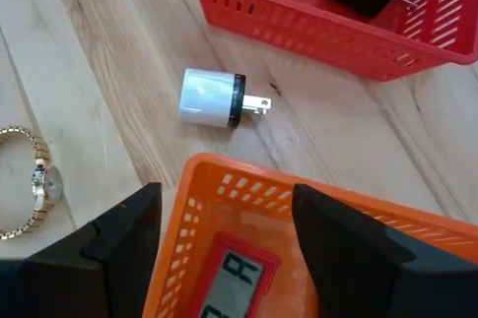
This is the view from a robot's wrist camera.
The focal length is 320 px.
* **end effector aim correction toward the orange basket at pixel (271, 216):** 3cm to the right; 5cm down
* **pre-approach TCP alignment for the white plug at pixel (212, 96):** 0cm to the left; 2cm up
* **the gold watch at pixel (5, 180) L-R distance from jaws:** 12cm to the left
